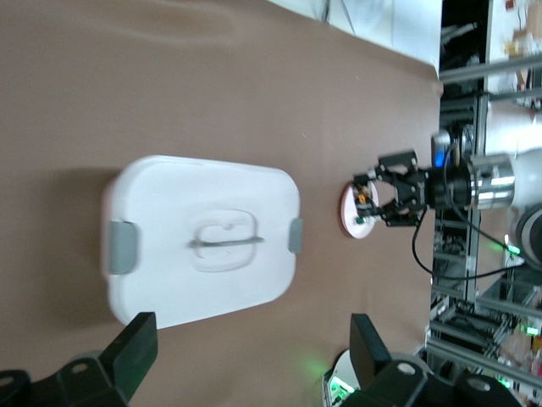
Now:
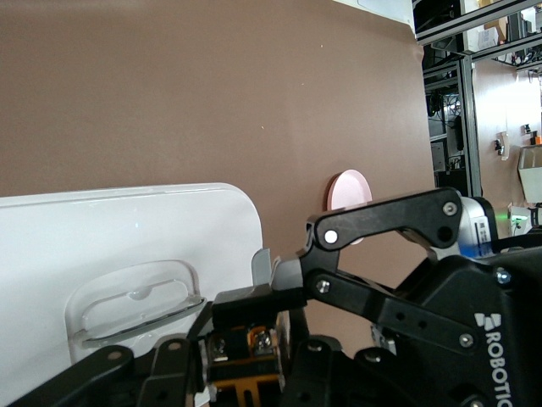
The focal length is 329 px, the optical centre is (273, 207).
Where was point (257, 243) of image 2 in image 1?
[295, 213]
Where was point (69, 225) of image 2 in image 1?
[202, 178]
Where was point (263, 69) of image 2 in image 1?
[311, 92]
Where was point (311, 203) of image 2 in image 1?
[329, 199]
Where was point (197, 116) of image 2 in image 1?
[261, 121]
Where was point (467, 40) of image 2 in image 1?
[487, 83]
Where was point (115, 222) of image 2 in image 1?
[222, 181]
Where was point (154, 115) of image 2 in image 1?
[234, 117]
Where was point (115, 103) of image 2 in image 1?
[212, 106]
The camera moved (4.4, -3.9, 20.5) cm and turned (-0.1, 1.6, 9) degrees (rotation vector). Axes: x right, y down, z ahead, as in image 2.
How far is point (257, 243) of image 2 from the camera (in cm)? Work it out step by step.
In image 1: (295, 213)
Lens distortion: small
Corrected for the turn = (295, 213) rotated by (0.1, -1.6, -9) degrees = (286, 210)
Shift in y = 210 − 243 = -33 px
Pixels from centre = 210 − 207 = 3 px
Depth = (focal length × move down − pixels from centre × move ahead) ÷ shift = (329 × (-3.9) − 3 × 20.5) ÷ (-33) = (-1283.1 − 61.5) ÷ (-33) = -1344.6 ÷ (-33) = 40.7 cm
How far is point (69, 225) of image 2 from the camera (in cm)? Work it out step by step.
In image 1: (202, 178)
Lens distortion: small
Corrected for the turn = (202, 178) rotated by (0.1, -1.6, -9) degrees = (189, 189)
Shift in x = 189 − 69 = 120 px
Pixels from centre = 189 − 273 = -84 px
Depth = (focal length × move right − pixels from centre × move ahead) ÷ shift = (329 × 4.4 − (-84) × 20.5) ÷ 120 = (1447.6 − (-1722)) ÷ 120 = 3169.6 ÷ 120 = 26.4 cm
